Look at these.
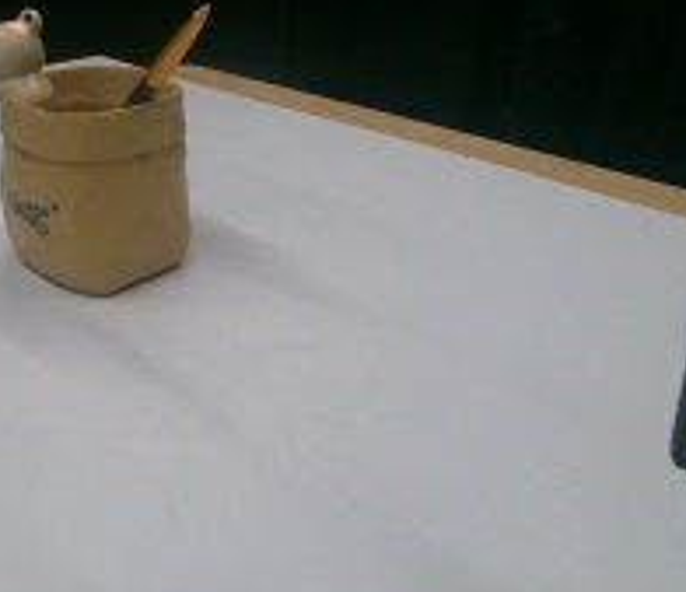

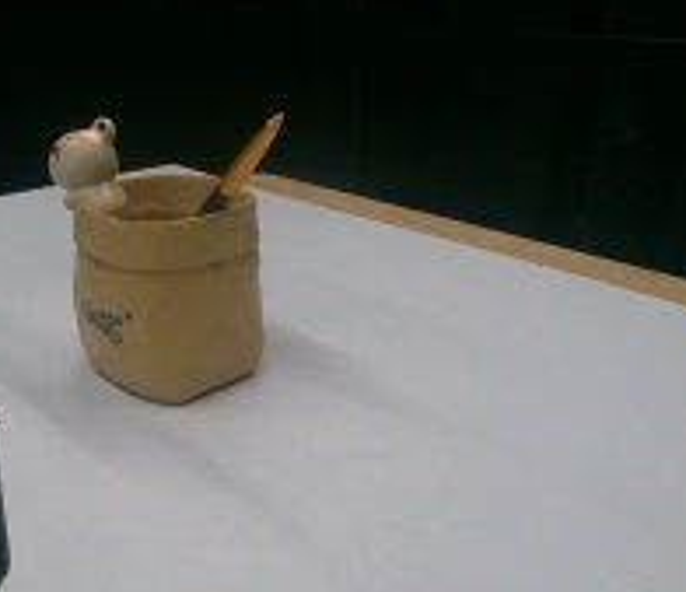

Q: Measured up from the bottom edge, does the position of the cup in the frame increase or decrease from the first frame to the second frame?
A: Decrease.
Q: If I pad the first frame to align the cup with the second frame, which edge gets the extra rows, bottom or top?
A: Top.
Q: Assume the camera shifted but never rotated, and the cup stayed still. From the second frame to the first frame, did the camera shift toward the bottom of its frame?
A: Yes.
